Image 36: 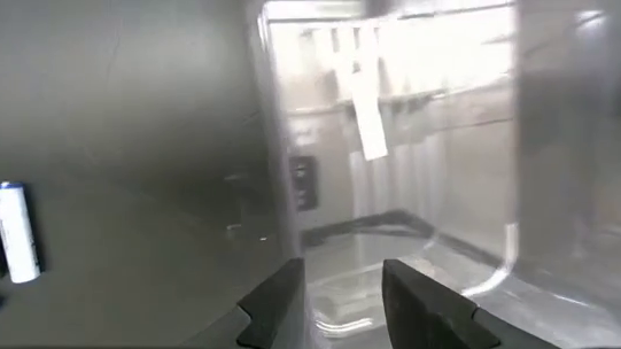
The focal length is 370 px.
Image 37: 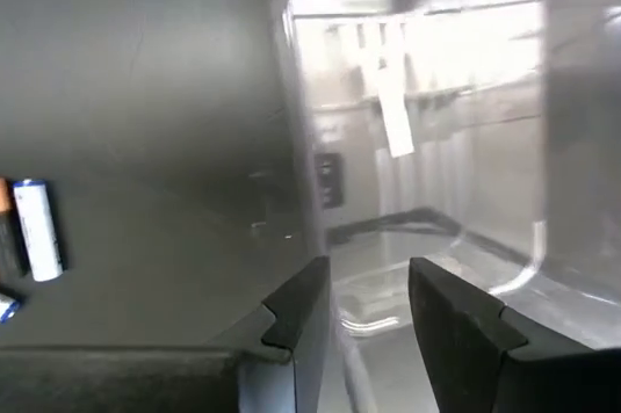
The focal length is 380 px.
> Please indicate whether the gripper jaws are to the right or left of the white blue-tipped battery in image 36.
right
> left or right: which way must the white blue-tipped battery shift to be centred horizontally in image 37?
right
